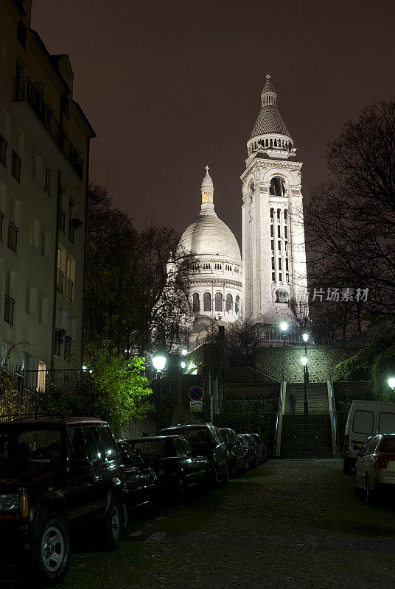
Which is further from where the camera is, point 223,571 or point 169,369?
point 169,369

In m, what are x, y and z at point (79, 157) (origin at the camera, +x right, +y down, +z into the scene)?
(-4.81, -5.60, 30.86)

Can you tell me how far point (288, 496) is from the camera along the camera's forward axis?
16.2 m

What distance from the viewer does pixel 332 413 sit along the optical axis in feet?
136

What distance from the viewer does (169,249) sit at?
41094mm

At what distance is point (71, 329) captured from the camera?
99.3ft

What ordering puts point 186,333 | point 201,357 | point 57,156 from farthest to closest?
point 201,357
point 186,333
point 57,156

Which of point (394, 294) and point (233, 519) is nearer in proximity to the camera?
point (233, 519)

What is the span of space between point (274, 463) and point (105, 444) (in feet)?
72.1

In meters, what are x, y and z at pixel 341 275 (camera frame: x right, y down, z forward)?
(4.77, -0.62, 24.95)

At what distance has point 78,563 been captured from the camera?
885 centimetres

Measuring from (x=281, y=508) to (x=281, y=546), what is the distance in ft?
14.5

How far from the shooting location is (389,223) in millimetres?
24422

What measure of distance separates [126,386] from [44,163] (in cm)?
876

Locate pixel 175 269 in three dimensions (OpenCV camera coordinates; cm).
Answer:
(-142, -161, 4772)

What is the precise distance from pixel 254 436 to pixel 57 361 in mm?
8787

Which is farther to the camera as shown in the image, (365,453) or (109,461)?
(365,453)

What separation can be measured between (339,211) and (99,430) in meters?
16.7

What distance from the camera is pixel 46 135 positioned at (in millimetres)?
25719

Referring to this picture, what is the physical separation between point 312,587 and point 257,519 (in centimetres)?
503

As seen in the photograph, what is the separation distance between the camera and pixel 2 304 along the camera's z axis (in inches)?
872

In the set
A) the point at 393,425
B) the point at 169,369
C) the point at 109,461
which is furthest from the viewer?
the point at 169,369

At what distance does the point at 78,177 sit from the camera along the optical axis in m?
30.1
